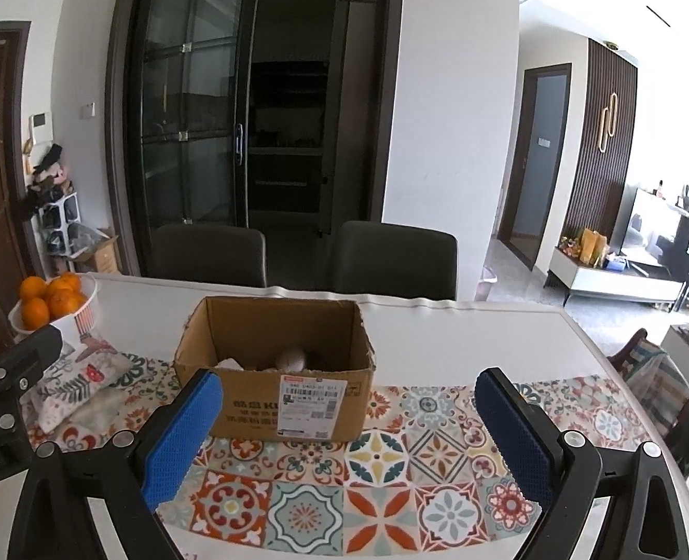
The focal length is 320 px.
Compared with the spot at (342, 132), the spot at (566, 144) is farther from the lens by 0.6 m.
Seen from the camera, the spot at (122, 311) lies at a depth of 0.6 m.
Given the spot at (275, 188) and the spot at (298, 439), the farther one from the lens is the spot at (275, 188).
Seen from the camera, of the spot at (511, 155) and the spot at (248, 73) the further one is the spot at (511, 155).
